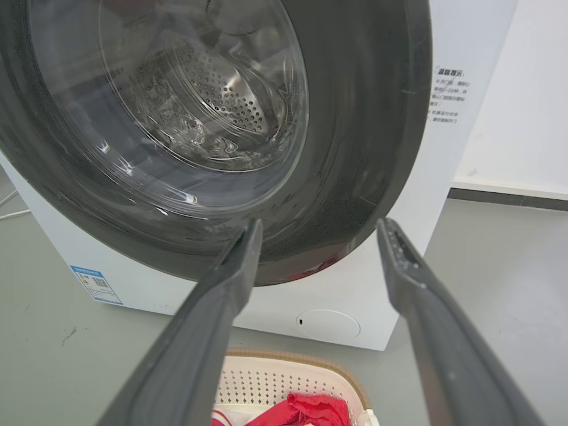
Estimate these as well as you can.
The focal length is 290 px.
Find the depth of the spot at 191,36.
A: 192 millimetres
B: 322 millimetres
-> B
Find the depth of the spot at 513,325.
A: 304 millimetres
B: 589 millimetres
C: 1143 millimetres
-> B
Find the depth of the spot at 284,178.
A: 566 millimetres
B: 328 millimetres
-> B
Find the depth of the spot at 338,80.
A: 108 millimetres
B: 224 millimetres
-> B
Find the depth of the spot at 147,108.
A: 833 millimetres
B: 1780 millimetres
C: 390 millimetres
D: 3802 millimetres
-> C
Find the depth of the spot at 38,260.
A: 408 millimetres
B: 817 millimetres
C: 577 millimetres
-> B
